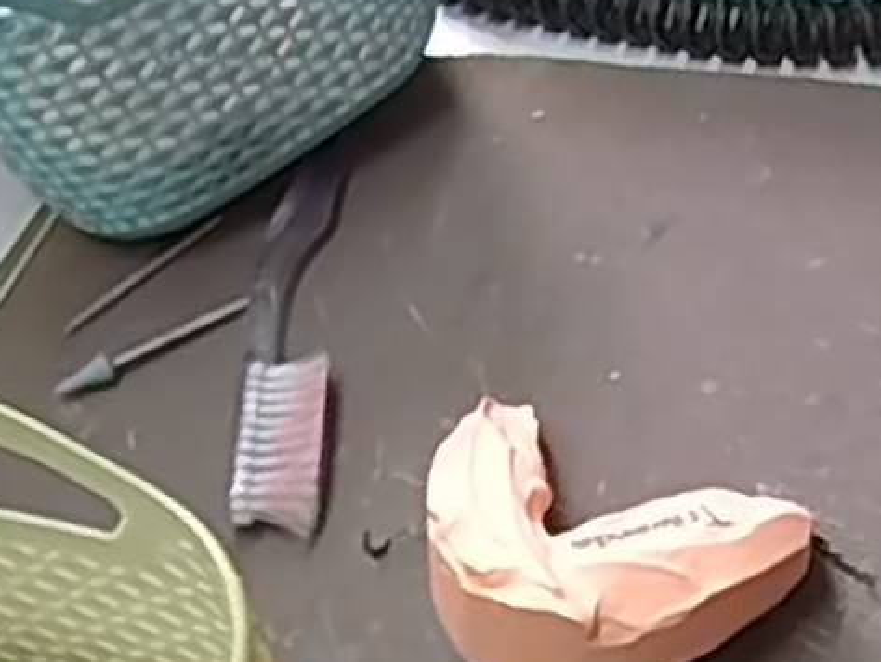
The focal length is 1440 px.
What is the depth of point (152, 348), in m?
0.31
